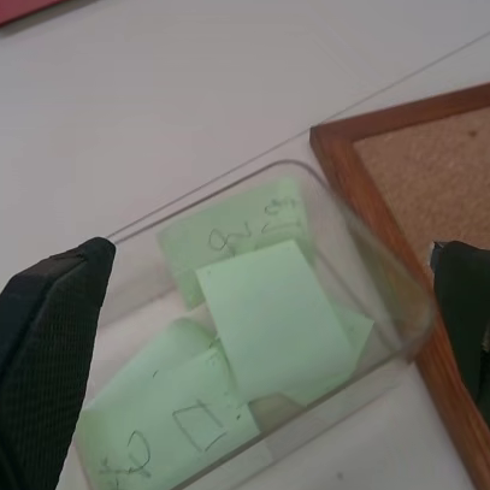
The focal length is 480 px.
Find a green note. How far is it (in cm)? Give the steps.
Location: (266, 216)
Endpoints: (170, 270), (305, 211)
Size in pixels = sqrt((305 - 170)^2 + (270 - 211)^2) = 147 px
Physical size ≈ 6.5 cm
Distance from the camera = focal length * physical size / size in pixels = 480 * 6.5 / 147 = 21.2 cm
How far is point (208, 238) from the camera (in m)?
0.212
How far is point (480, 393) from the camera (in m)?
0.083
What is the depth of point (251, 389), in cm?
18.6
